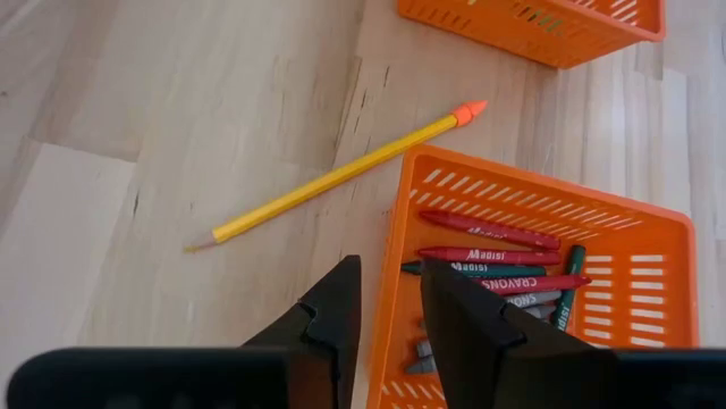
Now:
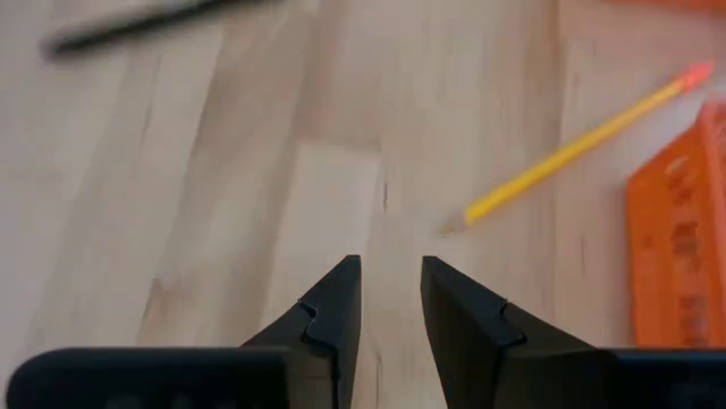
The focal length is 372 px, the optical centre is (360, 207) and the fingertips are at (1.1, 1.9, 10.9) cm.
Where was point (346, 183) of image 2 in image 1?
[91, 189]
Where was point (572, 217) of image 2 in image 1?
[332, 237]
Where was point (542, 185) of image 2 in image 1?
[308, 205]
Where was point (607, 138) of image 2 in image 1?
[380, 162]
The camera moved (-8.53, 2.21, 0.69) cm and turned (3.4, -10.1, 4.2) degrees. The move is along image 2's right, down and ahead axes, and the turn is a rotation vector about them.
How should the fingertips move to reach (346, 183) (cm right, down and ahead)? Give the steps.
Match in image 1: (91, 189)
Lens distortion: small
Without the rotation = (91, 189) rotated by (-3.4, 10.1, -4.2) degrees = (181, 227)
Shift in x = 181 - 346 = -165 px
Pixels from centre = 181 - 360 = -179 px
Depth = (focal length × move right - pixels from centre × move ahead) / shift = (372 × (-8.53) - (-179) × 0.69) / (-165) = (-3173.16 - (-123.51)) / (-165) = -3049.65 / (-165) = 18.5 cm
Right of the camera = (x - centre x) × depth / focal length = (346 - 360) × 18.5 / 372 = -0.7 cm
Down from the camera = (y - centre y) × depth / focal length = (183 - 207) × 18.5 / 372 = -1.2 cm
Offset = (right, down, depth) - fingertips = (-0.7, -1.2, 18.5) - (1.1, 1.9, 10.9) = (-1.8, -3.1, 7.6) cm
Would the fingertips close on that exact spot? no
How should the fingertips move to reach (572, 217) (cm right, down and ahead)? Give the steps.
Match in image 1: (332, 237)
Lens distortion: small
Without the rotation = (332, 237) rotated by (-3.4, 10.1, -4.2) degrees = (401, 259)
Shift in x = 401 - 572 = -171 px
Pixels from centre = 401 - 360 = 41 px
Depth = (focal length × move right - pixels from centre × move ahead) / shift = (372 × (-8.53) - 41 × 0.69) / (-171) = (-3173.16 - 28.29) / (-171) = -3201.45 / (-171) = 18.7 cm
Right of the camera = (x - centre x) × depth / focal length = (572 - 360) × 18.7 / 372 = 10.7 cm
Down from the camera = (y - centre y) × depth / focal length = (217 - 207) × 18.7 / 372 = 0.5 cm
Offset = (right, down, depth) - fingertips = (10.7, 0.5, 18.7) - (1.1, 1.9, 10.9) = (9.6, -1.4, 7.8) cm
Would the fingertips close on that exact spot? no
